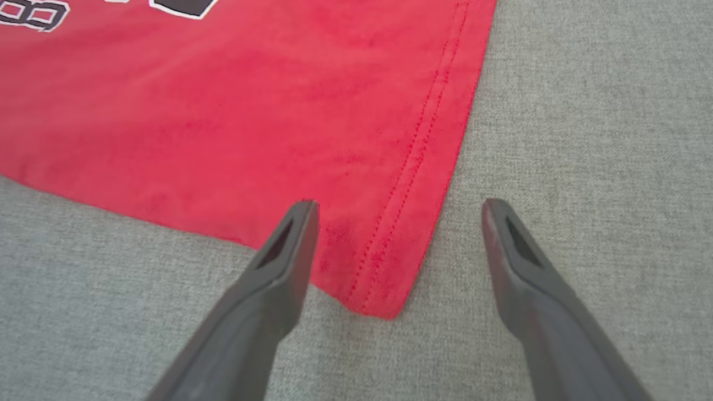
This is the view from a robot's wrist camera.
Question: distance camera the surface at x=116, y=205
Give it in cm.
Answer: 16.6

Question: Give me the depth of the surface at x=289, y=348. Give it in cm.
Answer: 12.9

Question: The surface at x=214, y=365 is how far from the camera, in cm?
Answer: 6.8

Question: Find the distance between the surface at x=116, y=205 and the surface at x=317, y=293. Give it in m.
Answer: 0.088

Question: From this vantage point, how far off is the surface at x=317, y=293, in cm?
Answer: 13.3

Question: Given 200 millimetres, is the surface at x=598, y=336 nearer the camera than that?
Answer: Yep.

